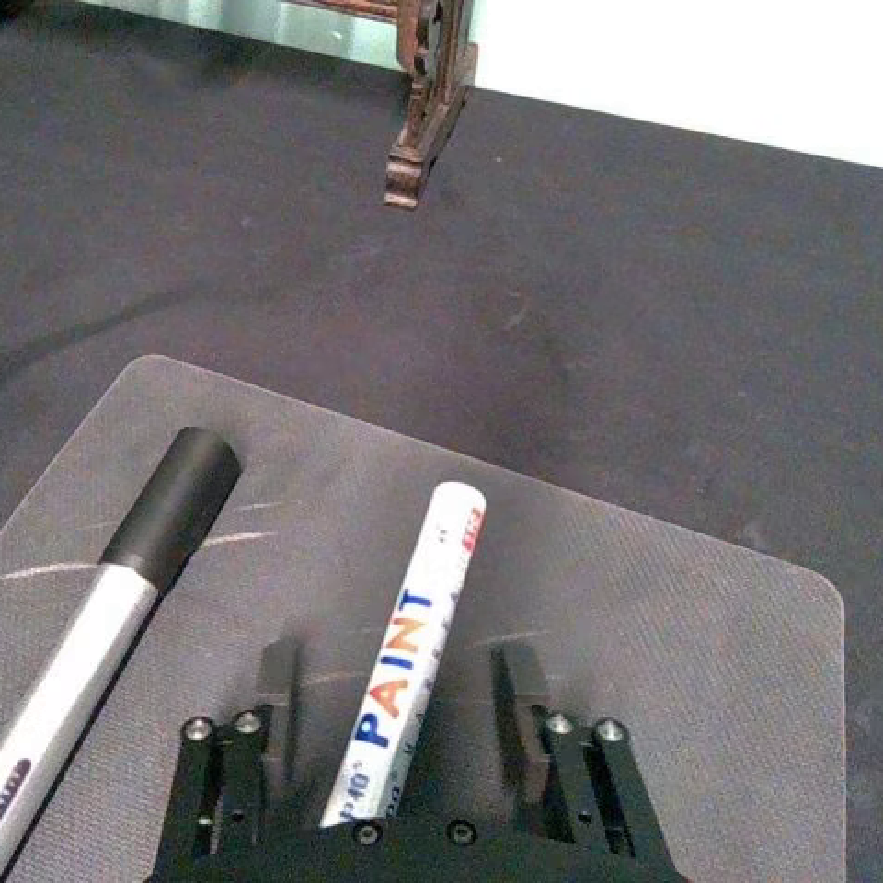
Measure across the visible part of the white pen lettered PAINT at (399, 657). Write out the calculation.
Real size ≈ 1.5 cm
Edges: (379, 650), (437, 670)
Apparent size = sqrt((437 - 379)^2 + (670 - 650)^2) = 61 px
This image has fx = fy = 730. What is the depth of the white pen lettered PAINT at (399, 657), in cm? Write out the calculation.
Depth = focal length * real size / apparent size = 730 * 1.5 / 61 = 18.0 cm
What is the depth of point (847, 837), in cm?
16.7
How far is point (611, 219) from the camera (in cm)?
28.9
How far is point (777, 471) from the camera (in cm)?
22.2
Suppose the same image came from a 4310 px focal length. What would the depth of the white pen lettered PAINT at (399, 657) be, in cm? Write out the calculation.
Depth = focal length * real size / apparent size = 4310 * 1.5 / 61 = 106.0 cm
